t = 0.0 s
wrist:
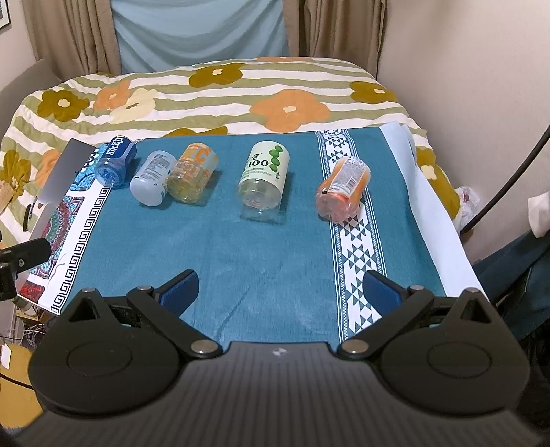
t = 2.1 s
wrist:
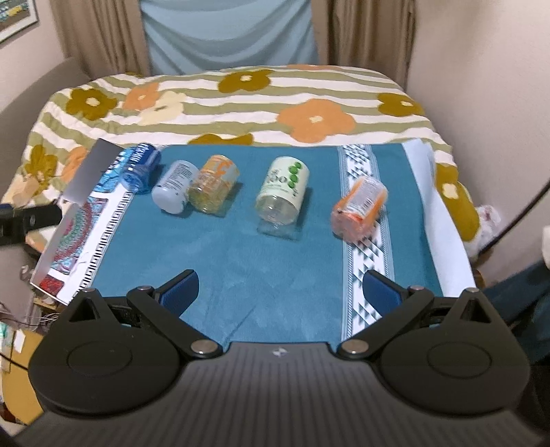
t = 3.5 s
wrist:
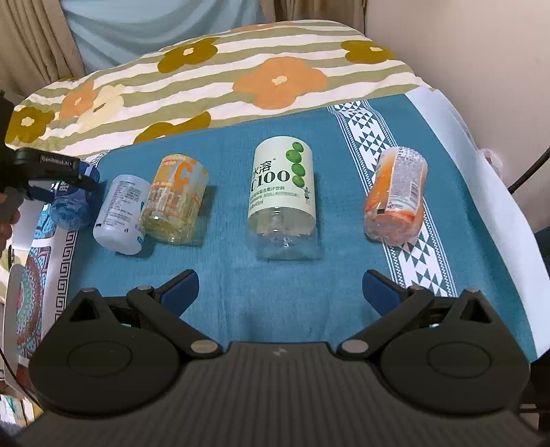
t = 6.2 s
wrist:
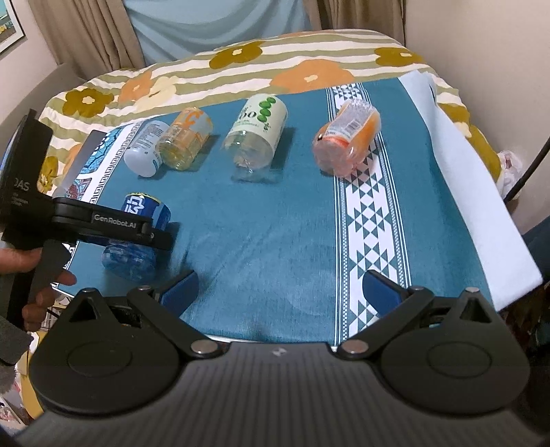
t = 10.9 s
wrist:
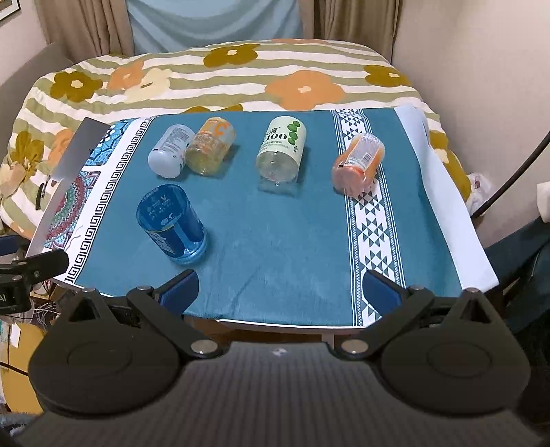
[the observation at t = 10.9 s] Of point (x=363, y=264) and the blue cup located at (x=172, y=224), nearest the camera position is the blue cup located at (x=172, y=224).
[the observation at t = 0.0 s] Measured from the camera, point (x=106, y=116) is 94 cm away.
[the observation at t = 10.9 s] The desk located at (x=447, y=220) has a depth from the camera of 28 cm.
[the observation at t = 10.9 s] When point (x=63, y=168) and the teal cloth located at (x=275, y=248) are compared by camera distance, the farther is point (x=63, y=168).
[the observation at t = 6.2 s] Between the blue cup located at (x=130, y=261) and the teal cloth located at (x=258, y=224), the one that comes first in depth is the blue cup.
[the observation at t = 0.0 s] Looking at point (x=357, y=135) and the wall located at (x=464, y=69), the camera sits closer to point (x=357, y=135).
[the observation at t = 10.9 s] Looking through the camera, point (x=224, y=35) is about 134 cm away.
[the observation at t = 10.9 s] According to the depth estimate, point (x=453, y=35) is 64 cm from the camera.
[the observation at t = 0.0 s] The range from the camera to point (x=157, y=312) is 7 cm.
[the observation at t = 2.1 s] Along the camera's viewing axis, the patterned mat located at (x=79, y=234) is 39 cm out.
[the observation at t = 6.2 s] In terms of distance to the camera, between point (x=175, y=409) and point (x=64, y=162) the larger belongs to point (x=64, y=162).
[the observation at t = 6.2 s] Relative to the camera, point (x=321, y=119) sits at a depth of 36 cm.
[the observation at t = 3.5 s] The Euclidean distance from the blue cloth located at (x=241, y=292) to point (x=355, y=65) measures 79 cm.
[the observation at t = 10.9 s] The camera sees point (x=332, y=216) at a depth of 35 cm.
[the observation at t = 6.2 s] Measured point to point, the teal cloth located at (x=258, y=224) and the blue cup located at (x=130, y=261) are 14 cm apart.
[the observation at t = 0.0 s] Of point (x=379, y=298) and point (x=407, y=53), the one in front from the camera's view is point (x=379, y=298).
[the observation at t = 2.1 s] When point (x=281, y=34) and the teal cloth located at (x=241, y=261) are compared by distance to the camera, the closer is the teal cloth located at (x=241, y=261).
